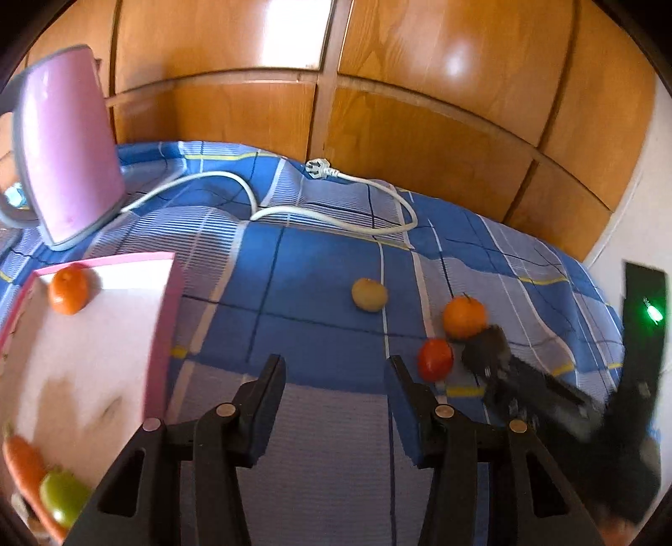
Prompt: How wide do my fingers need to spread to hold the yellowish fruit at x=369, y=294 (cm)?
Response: 2.9 cm.

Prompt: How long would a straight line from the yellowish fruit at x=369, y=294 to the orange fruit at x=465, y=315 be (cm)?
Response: 8.0 cm.

